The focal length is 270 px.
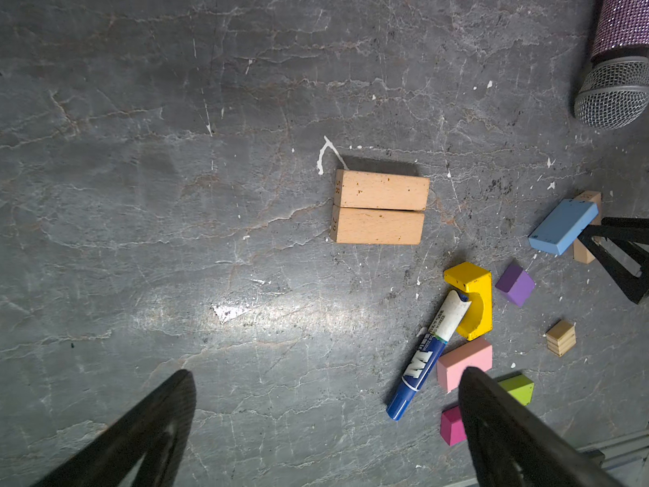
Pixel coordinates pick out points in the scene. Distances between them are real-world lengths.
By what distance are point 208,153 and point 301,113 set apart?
0.07 meters

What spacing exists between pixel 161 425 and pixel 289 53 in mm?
187

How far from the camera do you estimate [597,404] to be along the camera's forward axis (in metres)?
0.44

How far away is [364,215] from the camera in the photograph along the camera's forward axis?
0.659 feet

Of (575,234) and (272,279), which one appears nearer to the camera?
(272,279)

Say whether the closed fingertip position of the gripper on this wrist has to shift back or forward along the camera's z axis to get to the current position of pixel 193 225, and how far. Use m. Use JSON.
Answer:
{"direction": "forward", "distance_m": 0.082}

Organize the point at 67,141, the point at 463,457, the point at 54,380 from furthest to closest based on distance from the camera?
the point at 463,457, the point at 54,380, the point at 67,141

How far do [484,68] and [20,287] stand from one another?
35.1 centimetres

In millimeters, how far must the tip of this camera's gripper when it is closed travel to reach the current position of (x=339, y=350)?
153

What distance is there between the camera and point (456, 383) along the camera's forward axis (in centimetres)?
28.4

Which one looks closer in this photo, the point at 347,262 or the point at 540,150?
the point at 347,262

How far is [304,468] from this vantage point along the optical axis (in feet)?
0.86

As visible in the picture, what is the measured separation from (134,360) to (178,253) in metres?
0.08

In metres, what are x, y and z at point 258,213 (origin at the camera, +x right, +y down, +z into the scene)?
(-0.046, -0.020, 0.190)

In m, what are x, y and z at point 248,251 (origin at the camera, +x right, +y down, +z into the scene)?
(-0.054, 0.005, 0.194)

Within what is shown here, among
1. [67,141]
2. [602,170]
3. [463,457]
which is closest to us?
[67,141]

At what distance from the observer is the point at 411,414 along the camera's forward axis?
0.30 meters

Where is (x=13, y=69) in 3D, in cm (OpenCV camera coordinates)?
(-15.5, -8.1, 13.3)

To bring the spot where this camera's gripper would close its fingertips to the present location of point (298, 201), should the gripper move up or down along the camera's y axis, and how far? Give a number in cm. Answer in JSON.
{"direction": "up", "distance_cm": 7.6}

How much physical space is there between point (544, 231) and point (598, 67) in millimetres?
144

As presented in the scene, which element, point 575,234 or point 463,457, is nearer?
point 575,234

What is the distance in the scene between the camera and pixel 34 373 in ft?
0.56

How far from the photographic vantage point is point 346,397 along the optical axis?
10.20 inches

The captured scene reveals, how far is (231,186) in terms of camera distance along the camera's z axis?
17.9cm

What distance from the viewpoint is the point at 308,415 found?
250 millimetres

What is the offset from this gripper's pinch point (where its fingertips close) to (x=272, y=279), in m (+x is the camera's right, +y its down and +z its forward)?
(-0.039, -0.022, 0.109)

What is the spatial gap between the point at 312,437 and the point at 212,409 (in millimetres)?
97
